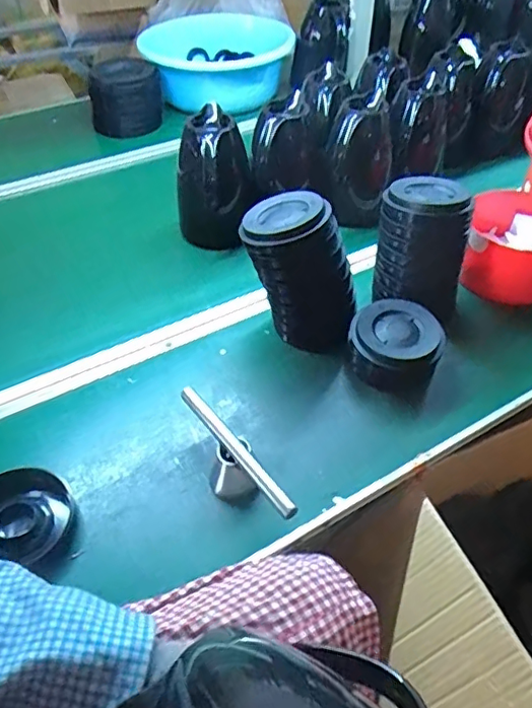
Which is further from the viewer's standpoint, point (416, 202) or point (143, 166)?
point (143, 166)

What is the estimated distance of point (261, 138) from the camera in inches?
36.19

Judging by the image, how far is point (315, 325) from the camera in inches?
32.90

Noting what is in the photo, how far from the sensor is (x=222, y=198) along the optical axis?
96.7cm

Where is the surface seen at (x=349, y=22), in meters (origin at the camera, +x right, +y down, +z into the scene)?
(0.204, -0.808, 1.380)

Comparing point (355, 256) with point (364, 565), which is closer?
point (364, 565)

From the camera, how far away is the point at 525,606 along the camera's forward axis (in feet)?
2.486

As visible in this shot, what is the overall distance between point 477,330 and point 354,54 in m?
0.919

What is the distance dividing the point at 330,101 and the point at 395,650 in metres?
0.871

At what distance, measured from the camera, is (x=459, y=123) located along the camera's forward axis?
1.154m

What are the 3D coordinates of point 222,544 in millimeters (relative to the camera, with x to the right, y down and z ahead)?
(-47, 206, 612)

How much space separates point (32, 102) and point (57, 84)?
12.6cm

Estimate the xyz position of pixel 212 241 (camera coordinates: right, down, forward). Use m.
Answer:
(-0.097, -0.205, 1.032)

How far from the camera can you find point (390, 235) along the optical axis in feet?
2.674

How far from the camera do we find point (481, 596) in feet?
1.983

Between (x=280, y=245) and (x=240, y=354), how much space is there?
17.4 centimetres

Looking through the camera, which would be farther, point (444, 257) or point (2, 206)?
point (2, 206)

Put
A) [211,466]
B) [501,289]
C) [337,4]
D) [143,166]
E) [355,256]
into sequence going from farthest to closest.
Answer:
[337,4] → [143,166] → [355,256] → [501,289] → [211,466]

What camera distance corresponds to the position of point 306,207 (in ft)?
2.405

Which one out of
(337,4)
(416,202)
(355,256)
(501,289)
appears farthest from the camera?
(337,4)

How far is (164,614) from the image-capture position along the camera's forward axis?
1.686 feet

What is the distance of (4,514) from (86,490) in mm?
88

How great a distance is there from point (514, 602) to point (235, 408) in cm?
45.6
